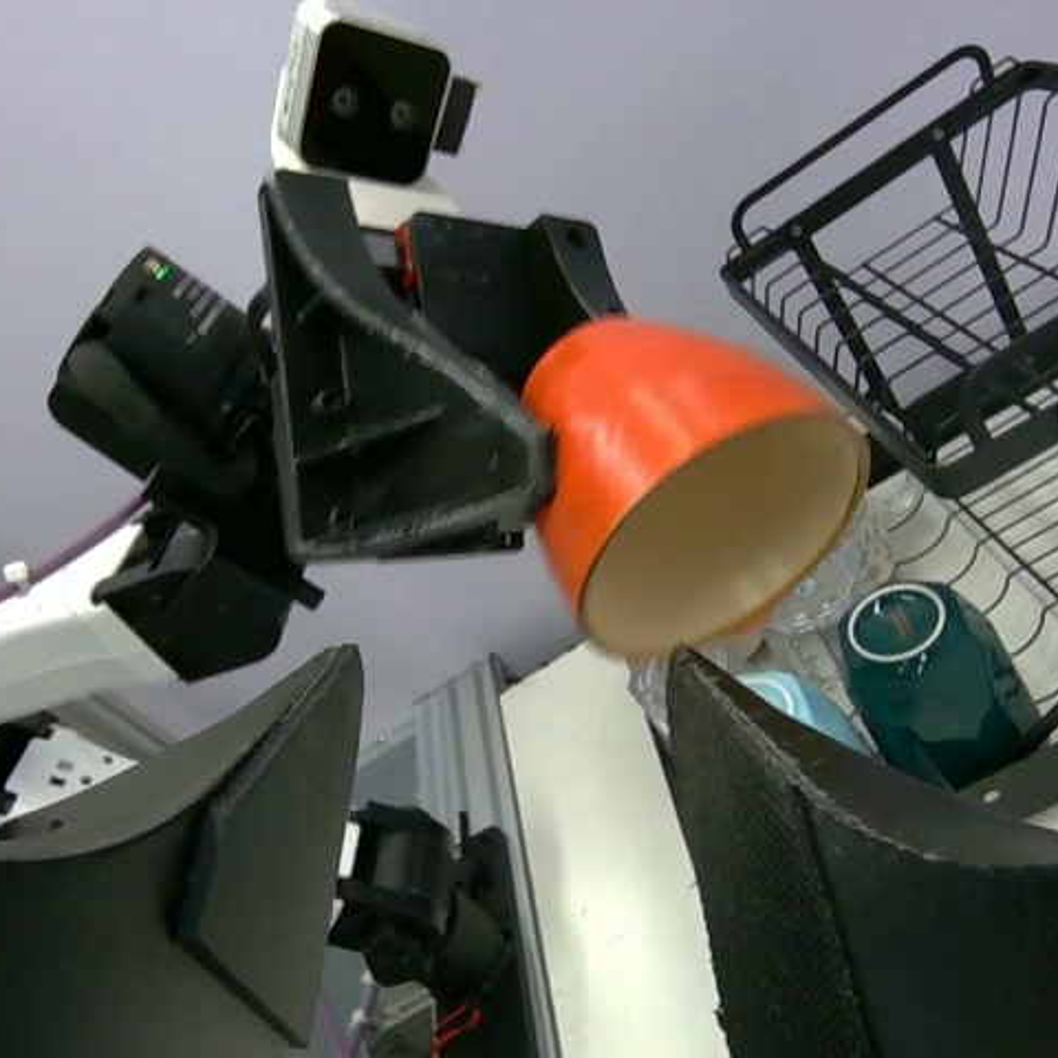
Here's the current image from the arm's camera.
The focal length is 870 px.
real length of the teal mug at [944, 704]: 102mm
which farther the teal mug at [944, 704] vs the small orange cup at [713, 474]: The teal mug
the teal mug at [944, 704] width: 72mm
the small orange cup at [713, 474] physical width: 72mm
